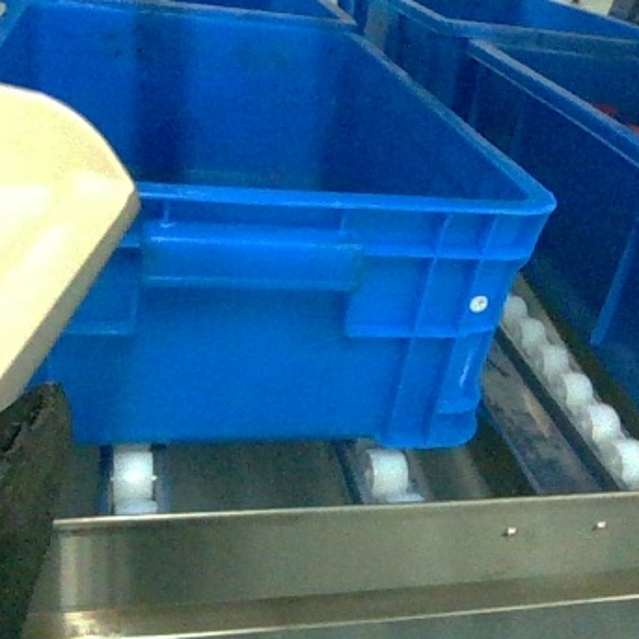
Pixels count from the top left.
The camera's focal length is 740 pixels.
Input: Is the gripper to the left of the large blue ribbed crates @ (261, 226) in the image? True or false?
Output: false
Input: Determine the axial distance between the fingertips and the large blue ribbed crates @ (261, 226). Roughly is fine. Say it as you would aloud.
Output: twenty-three centimetres
